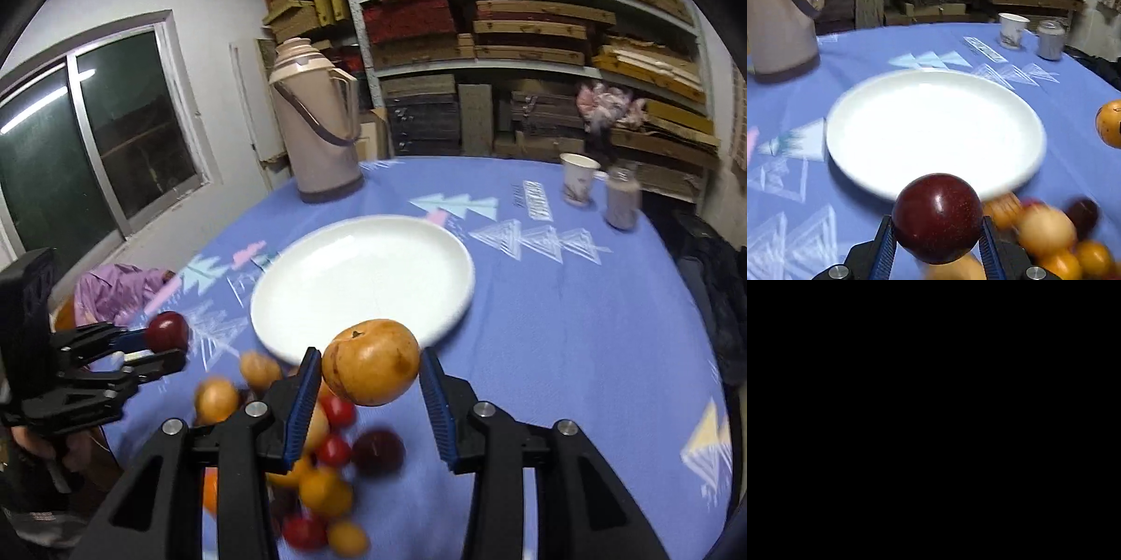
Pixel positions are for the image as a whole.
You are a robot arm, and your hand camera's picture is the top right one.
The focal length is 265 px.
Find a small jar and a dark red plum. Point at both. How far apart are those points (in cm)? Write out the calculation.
Small jar: at (1050, 40), depth ~ 54.3 cm
Dark red plum: at (937, 218), depth ~ 10.0 cm
Difference across the image ~ 40.3 cm
Depth difference = 54.3 - 10.0 = 44.3 cm
Straight-line distance = sqrt(difference across the image**2 + depth difference**2) = sqrt(40.3**2 + 44.3**2) = 59.9 cm
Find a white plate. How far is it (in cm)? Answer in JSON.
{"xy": [893, 121], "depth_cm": 34.6}
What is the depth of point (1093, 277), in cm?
17.3
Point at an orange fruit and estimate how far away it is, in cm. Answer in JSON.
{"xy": [1110, 124], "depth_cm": 16.5}
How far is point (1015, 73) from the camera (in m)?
0.50
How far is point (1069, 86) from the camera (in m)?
0.48
